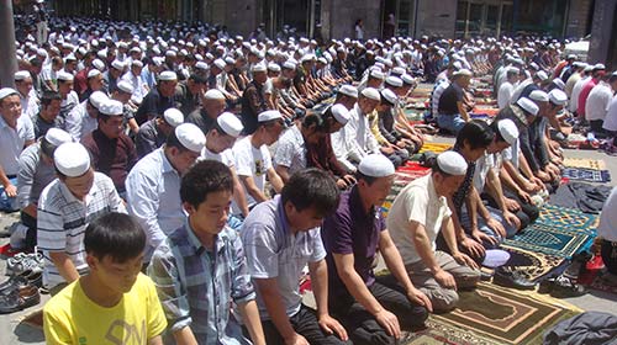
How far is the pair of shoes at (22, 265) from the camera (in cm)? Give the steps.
Opposite edges: (6, 264), (43, 262)
Real size parallel to the image plane ≈ 27.9 cm
Size in pixels = √((43 - 6)² + (264 - 262)²) = 37 px
Focal length ≈ 620 px
Distance from the camera = focal length · real size / size in pixels = 620 · 27.9 / 37 = 467.5 cm
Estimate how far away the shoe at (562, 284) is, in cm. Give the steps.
Opposite edges: (538, 288), (587, 289)
Real size parallel to the image plane ≈ 38.9 cm
Size in pixels = √((587 - 538)² + (289 - 288)²) = 49 px
Distance from the camera = focal length · real size / size in pixels = 620 · 38.9 / 49 = 492.2 cm
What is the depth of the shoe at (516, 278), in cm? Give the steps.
Opposite edges: (493, 273), (536, 287)
Real size parallel to the image plane ≈ 36.0 cm
Size in pixels = √((536 - 493)² + (287 - 273)²) = 45 px
Distance from the camera = focal length · real size / size in pixels = 620 · 36.0 / 45 = 496.0 cm
